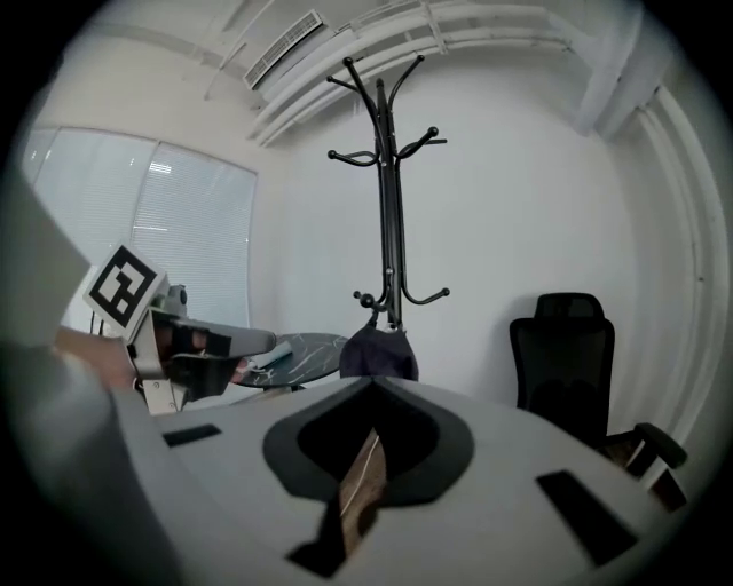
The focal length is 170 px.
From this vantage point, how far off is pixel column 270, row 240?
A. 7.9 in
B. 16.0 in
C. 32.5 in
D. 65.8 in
D
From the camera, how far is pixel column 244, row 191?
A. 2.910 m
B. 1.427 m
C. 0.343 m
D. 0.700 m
B
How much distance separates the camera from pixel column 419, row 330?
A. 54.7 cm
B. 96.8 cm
B
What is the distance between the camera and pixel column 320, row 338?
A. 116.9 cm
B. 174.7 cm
A
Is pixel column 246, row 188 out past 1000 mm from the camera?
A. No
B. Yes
B
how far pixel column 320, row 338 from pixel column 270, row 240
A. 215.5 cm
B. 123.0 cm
B
